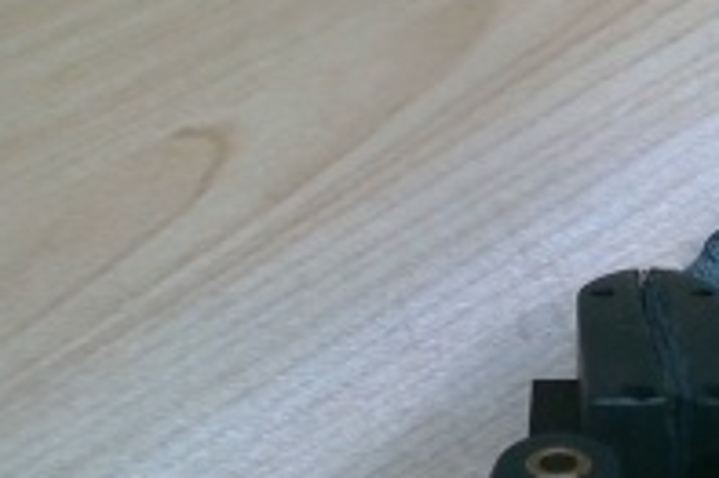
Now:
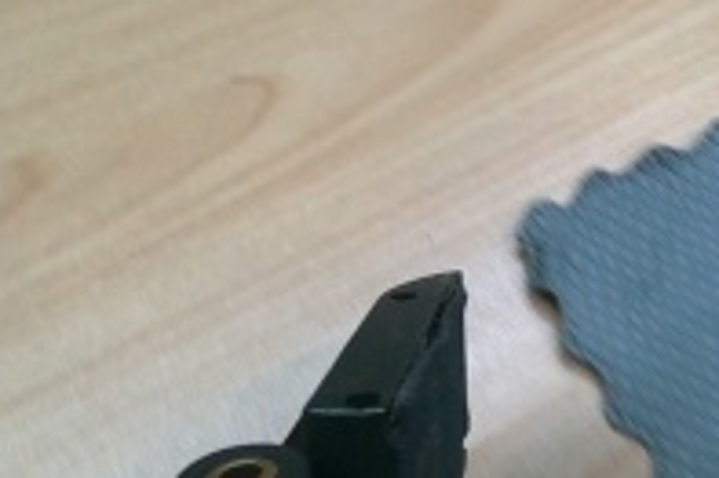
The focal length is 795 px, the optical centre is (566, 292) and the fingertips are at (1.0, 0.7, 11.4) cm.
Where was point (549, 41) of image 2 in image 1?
[555, 61]
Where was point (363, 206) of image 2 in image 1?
[329, 288]
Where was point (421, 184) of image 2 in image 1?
[399, 256]
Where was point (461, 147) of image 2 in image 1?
[447, 207]
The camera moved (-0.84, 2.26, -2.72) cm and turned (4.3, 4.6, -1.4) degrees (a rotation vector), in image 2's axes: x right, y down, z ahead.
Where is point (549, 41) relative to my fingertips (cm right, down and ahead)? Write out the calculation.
Match in image 1: (555, 61)
Lens distortion: small
With the camera's turn undone = (555, 61) rotated by (-4.3, -4.6, 1.4) degrees = (497, 123)
Parallax in y = 123 − 41 = 82 px
Pixels from centre = 123 − 292 = -169 px
Depth = (focal length × move down − pixels from centre × move ahead) / parallax = (795 × 2.26 − (-169) × (-2.72)) / 82 = (1796.7 − 459.68) / 82 = 1337.02 / 82 = 16.3 cm
Right of the camera = (x − centre x) × depth / focal length = (549 − 566) × 16.3 / 795 = -0.3 cm
Down from the camera = (y − centre y) × depth / focal length = (41 − 292) × 16.3 / 795 = -5.1 cm
Offset = (right, down, depth) − fingertips = (-0.3, -5.1, 16.3) − (1.0, 0.7, 11.4) = (-1.3, -5.8, 4.9) cm
Between the fingers? no
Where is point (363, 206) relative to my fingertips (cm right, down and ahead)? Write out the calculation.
Match in image 1: (329, 288)
Lens distortion: small
With the camera's turn undone = (329, 288) rotated by (-4.3, -4.6, 1.4) degrees = (256, 342)
Parallax in y = 342 − 206 = 136 px
Pixels from centre = 342 − 292 = 50 px
Depth = (focal length × move down − pixels from centre × move ahead) / parallax = (795 × 2.26 − 50 × (-2.72)) / 136 = (1796.7 − (-136)) / 136 = 1932.7 / 136 = 14.2 cm
Right of the camera = (x − centre x) × depth / focal length = (363 − 566) × 14.2 / 795 = -3.6 cm
Down from the camera = (y − centre y) × depth / focal length = (206 − 292) × 14.2 / 795 = -1.5 cm
Offset = (right, down, depth) − fingertips = (-3.6, -1.5, 14.2) − (1.0, 0.7, 11.4) = (-4.6, -2.2, 2.8) cm
Between the fingers? no
